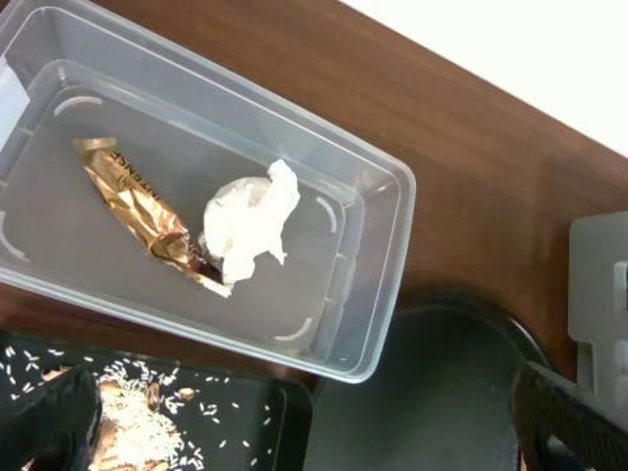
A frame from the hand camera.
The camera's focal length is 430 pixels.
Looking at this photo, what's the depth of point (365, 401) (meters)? I'd say 0.42 m.
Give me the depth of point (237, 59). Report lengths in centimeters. Depth: 44 cm.
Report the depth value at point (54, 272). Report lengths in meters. Point (54, 272) sits about 0.33 m away.
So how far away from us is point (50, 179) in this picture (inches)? Roughly 13 in from the viewpoint.
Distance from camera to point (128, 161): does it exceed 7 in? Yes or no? yes
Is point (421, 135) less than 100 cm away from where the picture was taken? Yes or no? yes
